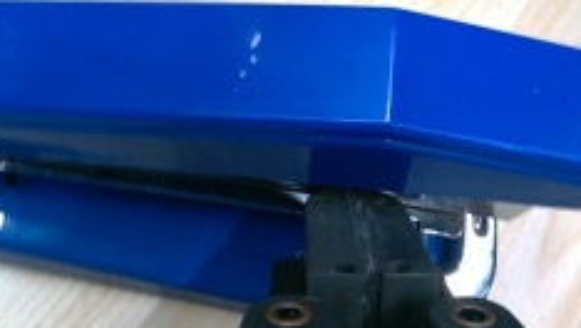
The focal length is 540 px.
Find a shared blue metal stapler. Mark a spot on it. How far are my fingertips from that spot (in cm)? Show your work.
Where the fingertips would meet: pixel (361, 243), depth ≈ 11.2 cm
Shared blue metal stapler: pixel (112, 137), depth ≈ 10.0 cm
Ahead = object depth - fingertip depth = 10.0 - 11.2 = -1.2 cm
Right of the fingertips ≈ -4.7 cm
Down from the fingertips ≈ -2.0 cm
Straight-line distance = √(ahead² + right² + down²) = √((-1.2)² + (-4.7)² + (-2.0)²) = 5.2 cm
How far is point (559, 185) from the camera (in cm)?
10.1
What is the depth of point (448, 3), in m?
0.165
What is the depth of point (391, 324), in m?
0.081
